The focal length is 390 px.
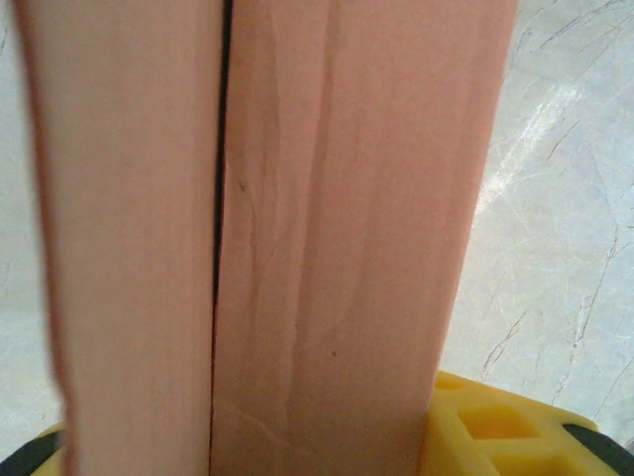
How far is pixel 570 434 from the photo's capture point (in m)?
0.06

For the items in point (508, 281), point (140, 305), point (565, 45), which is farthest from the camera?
point (508, 281)

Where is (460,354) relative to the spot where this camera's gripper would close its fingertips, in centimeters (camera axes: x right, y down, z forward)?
(6.8, 1.8, 8.7)

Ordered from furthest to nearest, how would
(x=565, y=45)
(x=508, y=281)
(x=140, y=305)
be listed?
(x=508, y=281)
(x=565, y=45)
(x=140, y=305)

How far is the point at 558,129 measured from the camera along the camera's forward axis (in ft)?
0.51

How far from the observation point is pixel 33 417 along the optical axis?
0.18 m

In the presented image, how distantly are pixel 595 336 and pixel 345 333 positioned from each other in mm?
177

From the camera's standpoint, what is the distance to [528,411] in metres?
0.07

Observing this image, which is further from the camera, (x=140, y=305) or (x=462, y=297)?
(x=462, y=297)

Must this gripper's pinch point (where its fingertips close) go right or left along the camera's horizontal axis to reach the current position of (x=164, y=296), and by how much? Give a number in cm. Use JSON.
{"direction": "left", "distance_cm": 2.0}

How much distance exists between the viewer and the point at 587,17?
0.480ft

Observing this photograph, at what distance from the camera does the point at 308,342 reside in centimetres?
6.2

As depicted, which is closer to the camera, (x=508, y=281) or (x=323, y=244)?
(x=323, y=244)

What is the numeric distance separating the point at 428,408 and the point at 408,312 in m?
0.02

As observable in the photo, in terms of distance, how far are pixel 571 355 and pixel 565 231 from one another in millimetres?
61

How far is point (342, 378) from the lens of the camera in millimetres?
64

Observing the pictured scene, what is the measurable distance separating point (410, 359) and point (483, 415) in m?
0.02

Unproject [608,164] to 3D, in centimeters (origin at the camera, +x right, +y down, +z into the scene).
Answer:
(12.4, -3.1, 16.0)

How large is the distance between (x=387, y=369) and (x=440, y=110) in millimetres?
41

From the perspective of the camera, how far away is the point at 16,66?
0.14m

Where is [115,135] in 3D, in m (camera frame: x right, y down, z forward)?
(-0.020, -0.011, 0.040)

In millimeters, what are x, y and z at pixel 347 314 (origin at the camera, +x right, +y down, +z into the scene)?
(6, 12, 61)

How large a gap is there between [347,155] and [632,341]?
0.20m

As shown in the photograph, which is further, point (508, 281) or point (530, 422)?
point (508, 281)

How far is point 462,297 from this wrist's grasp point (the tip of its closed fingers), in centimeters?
10.4

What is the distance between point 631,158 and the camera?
16.0 centimetres

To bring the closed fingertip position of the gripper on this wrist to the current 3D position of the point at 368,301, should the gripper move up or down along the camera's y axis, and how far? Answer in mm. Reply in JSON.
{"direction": "up", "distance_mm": 25}
